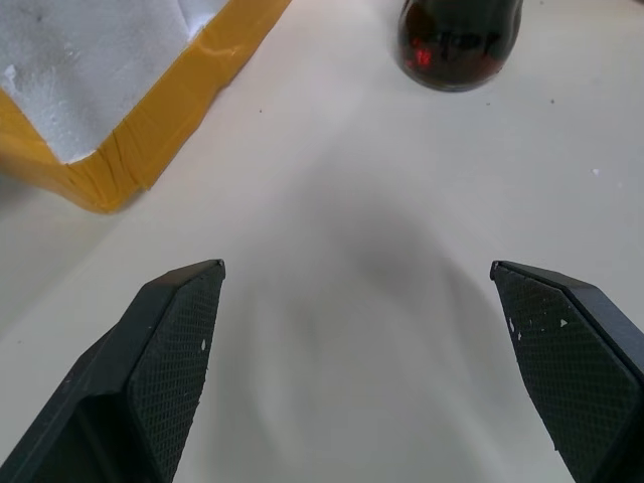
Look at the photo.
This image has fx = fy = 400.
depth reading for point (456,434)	0.115 m
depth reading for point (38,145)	0.127 m
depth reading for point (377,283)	0.138 m
